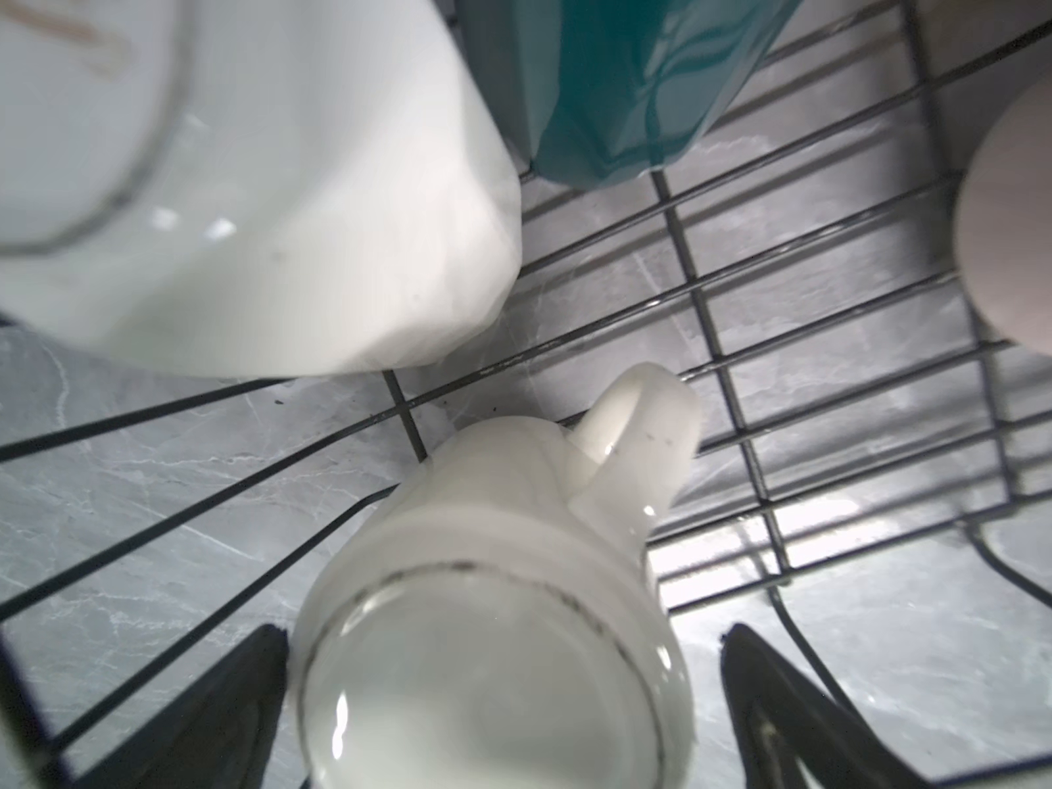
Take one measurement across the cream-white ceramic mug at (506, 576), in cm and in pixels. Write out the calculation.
Real size ≈ 6.4 cm
Endpoints: (320, 576), (649, 576)
Apparent size = 649 - 320 = 329 px
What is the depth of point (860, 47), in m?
0.147
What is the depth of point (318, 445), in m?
0.191
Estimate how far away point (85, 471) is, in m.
0.206
